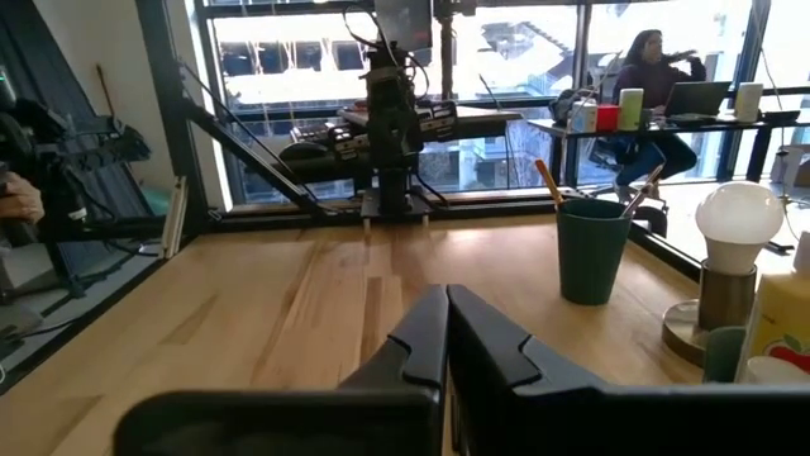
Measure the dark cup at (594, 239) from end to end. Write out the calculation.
Real size ≈ 12.1 cm
Edge pixels: (594, 199), (594, 304)
Apparent size = 304 − 199 = 105 px
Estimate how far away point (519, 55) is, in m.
3.446
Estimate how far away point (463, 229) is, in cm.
71.8
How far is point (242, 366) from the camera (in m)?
0.385
